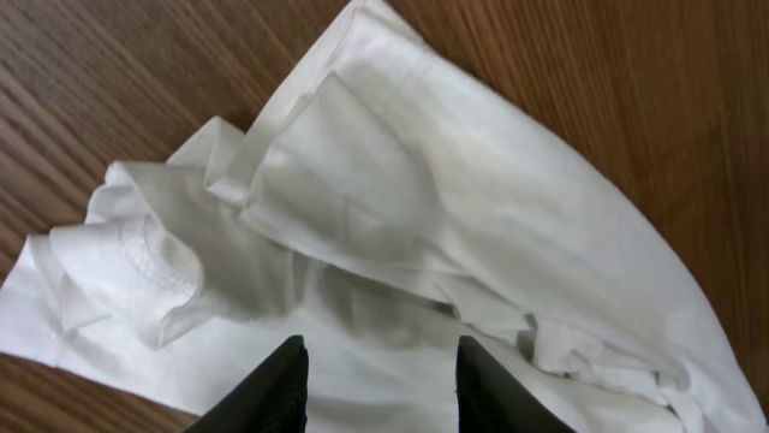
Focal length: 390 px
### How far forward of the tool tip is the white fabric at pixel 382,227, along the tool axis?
Along the tool axis, the white fabric at pixel 382,227 sits beyond the tool tip by 0.046 metres.

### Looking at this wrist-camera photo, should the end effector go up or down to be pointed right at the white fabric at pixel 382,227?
Pointing the TCP at the white fabric at pixel 382,227 means moving it in the image up.

